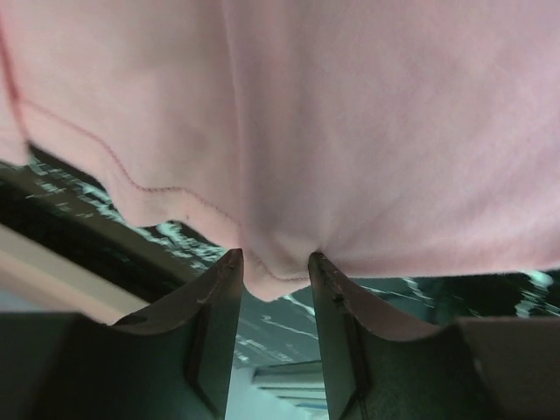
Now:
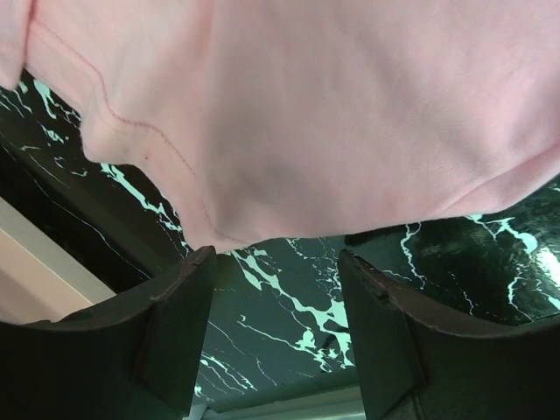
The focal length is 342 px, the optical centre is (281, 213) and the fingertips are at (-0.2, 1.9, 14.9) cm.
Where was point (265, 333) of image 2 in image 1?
[290, 328]
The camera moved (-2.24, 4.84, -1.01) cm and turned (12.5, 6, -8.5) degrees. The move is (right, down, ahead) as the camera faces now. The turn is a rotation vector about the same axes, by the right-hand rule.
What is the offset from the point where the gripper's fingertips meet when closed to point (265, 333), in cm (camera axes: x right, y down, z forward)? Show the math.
Match in image 1: (290, 328)
Lens distortion: small
Without the rotation = (290, 328) rotated by (-12.5, -6, 8.5) degrees = (228, 417)
Shift in y = 417 - 333 = 84 px
Pixels from centre = 417 - 213 = 204 px
Depth = (focal length × move down - pixels from centre × move ahead) / shift = (342 × 4.84 - 204 × (-1.01)) / 84 = (1655.28 - (-206.04)) / 84 = 1861.32 / 84 = 22.2 cm
Right of the camera = (x - centre x) × depth / focal length = (265 - 281) × 22.2 / 342 = -1.0 cm
Down from the camera = (y - centre y) × depth / focal length = (333 - 213) × 22.2 / 342 = 7.8 cm
From the fingertips = (right, down, depth) - fingertips = (-1.0, 7.8, 22.2) - (-0.2, 1.9, 14.9) = (-0.8, 5.9, 7.3) cm
Between the fingers? no
